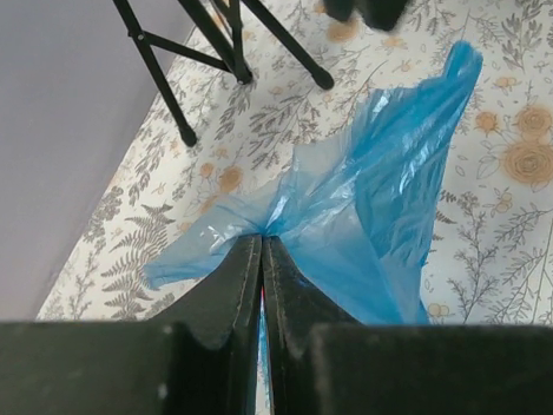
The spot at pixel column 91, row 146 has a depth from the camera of 59.0 cm.
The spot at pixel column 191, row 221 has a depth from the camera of 52.9 cm.
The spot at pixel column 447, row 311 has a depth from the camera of 38.7 cm.
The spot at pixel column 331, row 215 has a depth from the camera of 14.5 cm.
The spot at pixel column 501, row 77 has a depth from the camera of 44.3 cm.
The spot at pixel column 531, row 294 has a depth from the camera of 36.7 cm.
